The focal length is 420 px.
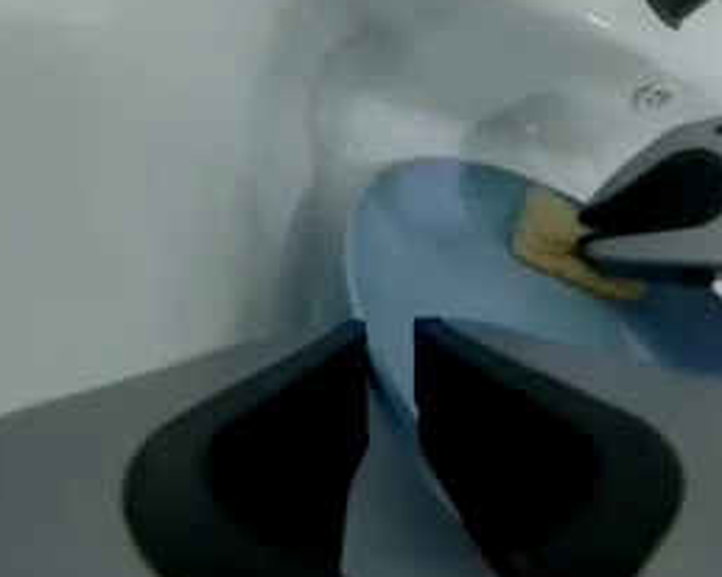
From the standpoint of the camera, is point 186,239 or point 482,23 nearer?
point 186,239

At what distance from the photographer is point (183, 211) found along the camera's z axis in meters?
0.098

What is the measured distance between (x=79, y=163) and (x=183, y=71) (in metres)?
0.037

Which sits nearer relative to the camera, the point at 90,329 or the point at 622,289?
the point at 90,329

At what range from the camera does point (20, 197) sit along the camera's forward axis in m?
0.078

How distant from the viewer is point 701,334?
0.214 metres

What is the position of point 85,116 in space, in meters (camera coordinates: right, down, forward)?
(-0.067, -0.036, 0.085)

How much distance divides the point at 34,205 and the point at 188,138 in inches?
1.56

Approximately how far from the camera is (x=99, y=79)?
8.6cm

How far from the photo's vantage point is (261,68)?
0.110 meters

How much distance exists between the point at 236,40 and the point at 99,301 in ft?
0.257

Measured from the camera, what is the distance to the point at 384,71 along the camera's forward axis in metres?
0.203

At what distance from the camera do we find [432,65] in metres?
0.203

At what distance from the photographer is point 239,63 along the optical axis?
105mm

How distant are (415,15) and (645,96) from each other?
0.177 meters

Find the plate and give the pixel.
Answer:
(440, 231)

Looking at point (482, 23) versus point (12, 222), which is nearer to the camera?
point (12, 222)

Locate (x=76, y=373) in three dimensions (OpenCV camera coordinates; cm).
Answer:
(-5.8, 2.1, 8.4)
